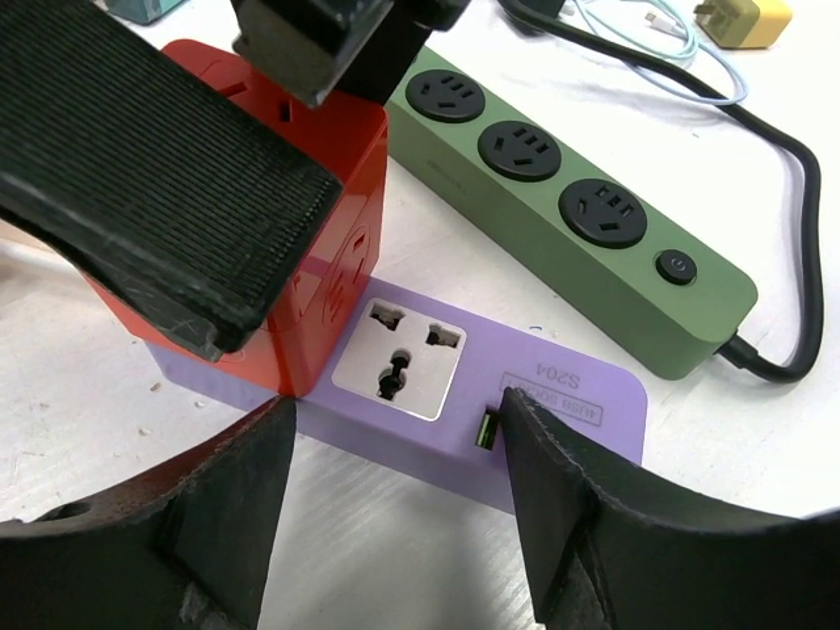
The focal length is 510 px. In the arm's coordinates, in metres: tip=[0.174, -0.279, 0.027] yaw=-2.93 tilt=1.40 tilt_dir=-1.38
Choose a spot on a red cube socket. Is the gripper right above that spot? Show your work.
Red cube socket: pixel (343, 134)
Where the gripper would land: (399, 405)
Error right in the image: about -0.017 m
Error up in the image: about 0.039 m
Image right, in the arm's axes = (cos(yaw), sin(yaw)) = (cos(-2.93), sin(-2.93)) = (-0.978, -0.210)
Image up, in the arm's axes = (-sin(yaw), cos(yaw)) = (0.210, -0.978)
Move = error right * image right + error up * image up = -0.017 * (-0.978, -0.210) + 0.039 * (0.210, -0.978) = (0.025, -0.035) m
New position = tip + move = (0.174, -0.279) + (0.025, -0.035) = (0.199, -0.314) m
Length of the move = sqrt(0.025^2 + (-0.035)^2) = 0.043 m
Lined up (within 0.02 m)? 0.043 >= 0.02, so no
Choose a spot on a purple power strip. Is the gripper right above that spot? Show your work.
Purple power strip: pixel (596, 397)
Where the gripper would land: (399, 405)
Error right in the image: about 0.060 m
Error up in the image: about 0.005 m
Image right, in the arm's axes = (cos(yaw), sin(yaw)) = (cos(-2.93), sin(-2.93)) = (-0.978, -0.210)
Image up, in the arm's axes = (-sin(yaw), cos(yaw)) = (0.210, -0.978)
Move = error right * image right + error up * image up = 0.060 * (-0.978, -0.210) + 0.005 * (0.210, -0.978) = (-0.058, -0.017) m
New position = tip + move = (0.174, -0.279) + (-0.058, -0.017) = (0.116, -0.296) m
Length of the move = sqrt((-0.058)^2 + (-0.017)^2) = 0.060 m
Lined up (within 0.02 m)? 0.060 >= 0.02, so no
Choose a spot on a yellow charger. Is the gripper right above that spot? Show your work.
Yellow charger: pixel (733, 22)
Where the gripper would land: (399, 405)
Error right in the image: about 0.222 m
Error up in the image: about 0.295 m
Image right, in the arm's axes = (cos(yaw), sin(yaw)) = (cos(-2.93), sin(-2.93)) = (-0.978, -0.210)
Image up, in the arm's axes = (-sin(yaw), cos(yaw)) = (0.210, -0.978)
Move = error right * image right + error up * image up = 0.222 * (-0.978, -0.210) + 0.295 * (0.210, -0.978) = (-0.155, -0.335) m
New position = tip + move = (0.174, -0.279) + (-0.155, -0.335) = (0.019, -0.614) m
Length of the move = sqrt((-0.155)^2 + (-0.335)^2) = 0.369 m
Lined up (within 0.02 m)? 0.369 >= 0.02, so no
